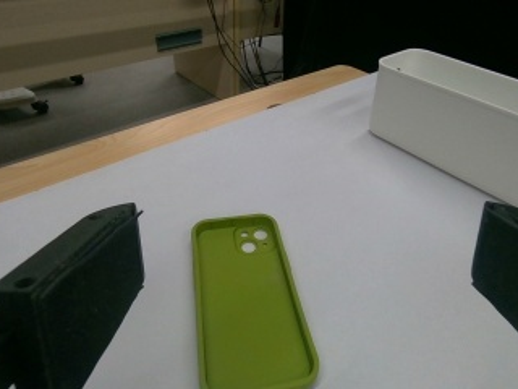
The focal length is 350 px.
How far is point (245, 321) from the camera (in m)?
0.251
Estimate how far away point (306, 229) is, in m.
0.328
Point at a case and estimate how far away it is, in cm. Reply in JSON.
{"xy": [251, 299], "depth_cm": 26.5}
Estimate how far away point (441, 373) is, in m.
0.232
